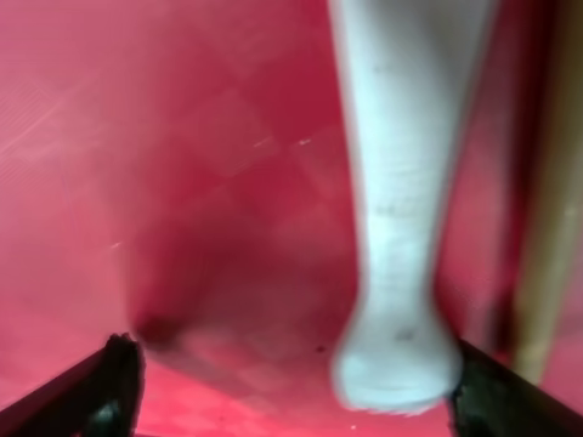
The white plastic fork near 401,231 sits seven centimetres from the camera.
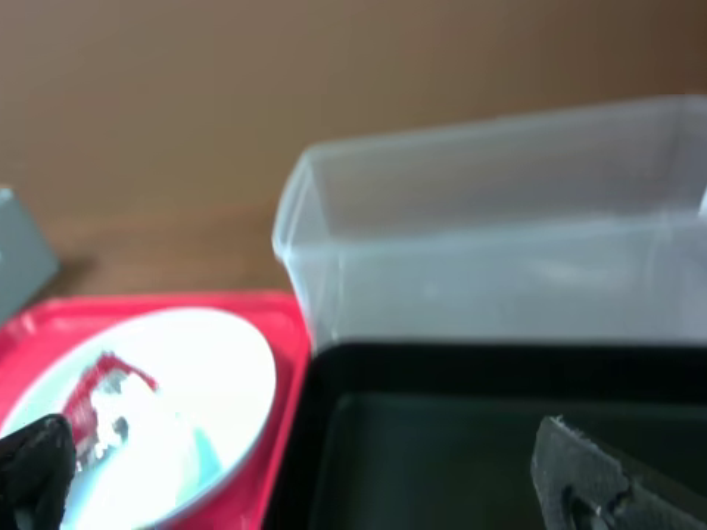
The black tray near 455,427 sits twenty-eight centimetres from the camera.
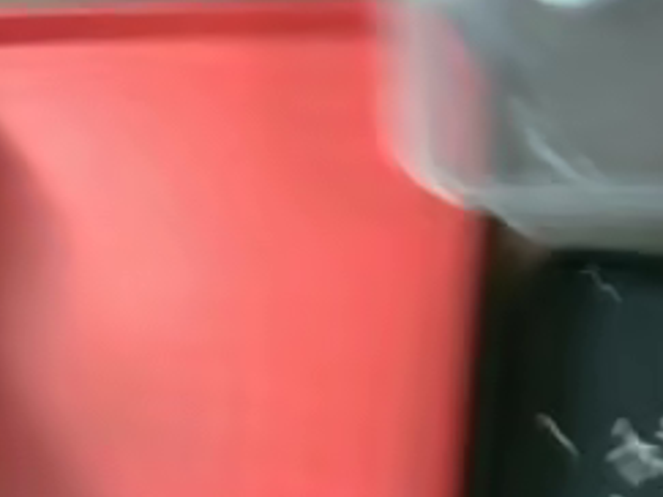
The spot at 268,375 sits thirty-five centimetres from the camera.
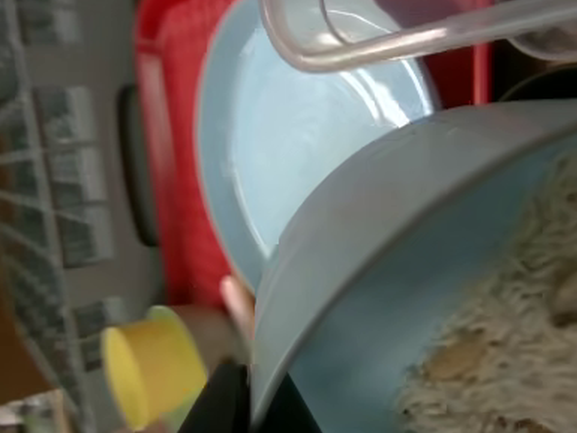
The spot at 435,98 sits eighteen centimetres from the camera.
